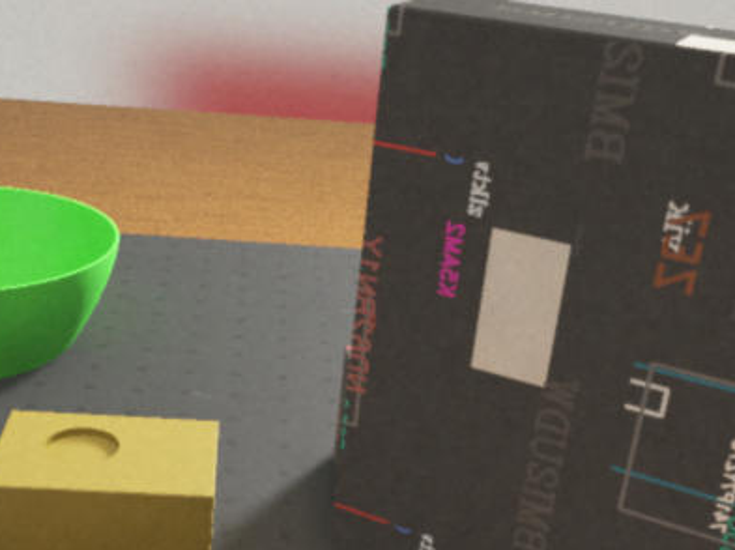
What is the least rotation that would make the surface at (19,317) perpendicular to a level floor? Approximately 18 degrees
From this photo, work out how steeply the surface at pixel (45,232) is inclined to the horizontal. Approximately 70 degrees
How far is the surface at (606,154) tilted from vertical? Approximately 0 degrees
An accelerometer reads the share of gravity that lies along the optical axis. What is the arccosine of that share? Approximately 70 degrees
